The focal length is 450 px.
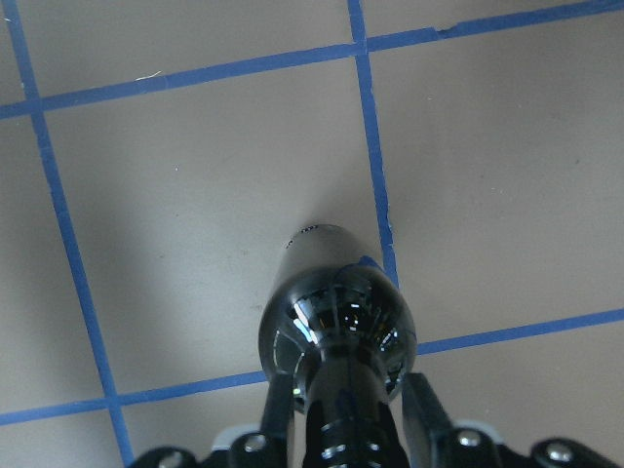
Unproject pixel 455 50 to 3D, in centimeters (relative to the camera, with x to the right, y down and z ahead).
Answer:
(10.0, -13.1, 32.6)

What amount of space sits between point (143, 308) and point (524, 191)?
1.016 feet

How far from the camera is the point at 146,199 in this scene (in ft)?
1.12

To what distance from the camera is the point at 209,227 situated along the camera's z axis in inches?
13.59

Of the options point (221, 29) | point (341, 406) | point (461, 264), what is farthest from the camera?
point (461, 264)

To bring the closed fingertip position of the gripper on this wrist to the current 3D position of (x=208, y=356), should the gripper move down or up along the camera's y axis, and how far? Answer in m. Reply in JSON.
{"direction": "down", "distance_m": 0.041}

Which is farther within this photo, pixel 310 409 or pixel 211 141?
pixel 211 141

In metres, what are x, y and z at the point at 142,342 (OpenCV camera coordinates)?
(-0.140, 0.090, 0.361)

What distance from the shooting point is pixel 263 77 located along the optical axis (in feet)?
1.07

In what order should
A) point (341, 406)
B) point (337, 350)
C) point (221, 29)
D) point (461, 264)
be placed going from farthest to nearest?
1. point (461, 264)
2. point (221, 29)
3. point (337, 350)
4. point (341, 406)

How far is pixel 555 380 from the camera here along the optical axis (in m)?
0.38

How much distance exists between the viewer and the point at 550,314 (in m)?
0.36

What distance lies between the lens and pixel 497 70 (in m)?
0.33

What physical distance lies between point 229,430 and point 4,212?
24.7 cm

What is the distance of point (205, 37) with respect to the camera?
32.1 cm

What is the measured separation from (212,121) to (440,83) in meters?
0.17

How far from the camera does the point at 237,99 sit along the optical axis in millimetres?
329

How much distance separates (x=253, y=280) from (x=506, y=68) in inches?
9.73

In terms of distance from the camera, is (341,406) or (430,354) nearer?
(341,406)

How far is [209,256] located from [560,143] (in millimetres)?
281

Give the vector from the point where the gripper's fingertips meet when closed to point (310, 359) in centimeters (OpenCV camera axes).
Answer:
(-1.4, -0.9, 2.0)

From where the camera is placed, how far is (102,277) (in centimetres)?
35.0

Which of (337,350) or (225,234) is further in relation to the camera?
(225,234)

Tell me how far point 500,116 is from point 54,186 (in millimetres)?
338

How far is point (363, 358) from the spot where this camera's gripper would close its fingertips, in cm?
1.7

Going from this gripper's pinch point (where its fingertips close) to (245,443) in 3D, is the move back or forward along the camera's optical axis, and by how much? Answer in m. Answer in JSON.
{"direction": "back", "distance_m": 0.049}

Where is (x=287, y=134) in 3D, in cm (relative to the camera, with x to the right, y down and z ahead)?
(-2.3, -7.2, 33.4)
